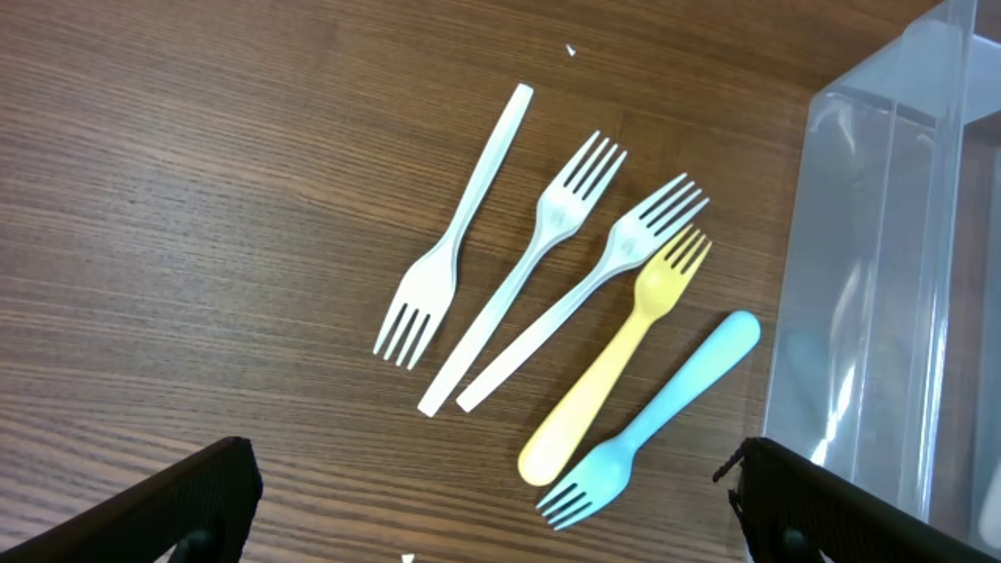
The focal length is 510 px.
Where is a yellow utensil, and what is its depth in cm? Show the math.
Pixel: (673, 266)
Opposite edges: (528, 483), (696, 230)
Apparent span = √((696 − 528)² + (483 − 230)²) = 304 px
True span ≈ 16.5 cm
Depth = focal length × true span ÷ apparent span = 510 × 16.5 ÷ 304 = 27.7 cm
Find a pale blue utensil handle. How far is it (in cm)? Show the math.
Pixel: (735, 337)
Opposite edges: (632, 447), (753, 318)
Apparent span = √((753 − 632)² + (447 − 318)²) = 177 px
True span ≈ 9.8 cm
Depth = focal length × true span ÷ apparent span = 510 × 9.8 ÷ 177 = 28.2 cm
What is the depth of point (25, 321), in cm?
22.5
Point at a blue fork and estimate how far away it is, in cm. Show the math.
Pixel: (596, 479)
Opposite edges: (551, 525), (758, 322)
Apparent span = √((758 − 551)² + (525 − 322)²) = 290 px
True span ≈ 15.5 cm
Depth = focal length × true span ÷ apparent span = 510 × 15.5 ÷ 290 = 27.3 cm
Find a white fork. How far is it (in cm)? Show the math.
Pixel: (568, 200)
Opposite edges: (425, 414), (607, 140)
Apparent span = √((607 − 425)² + (414 − 140)²) = 329 px
True span ≈ 17.8 cm
Depth = focal length × true span ÷ apparent span = 510 × 17.8 ÷ 329 = 27.6 cm
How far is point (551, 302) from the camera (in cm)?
26.8
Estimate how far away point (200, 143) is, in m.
0.248
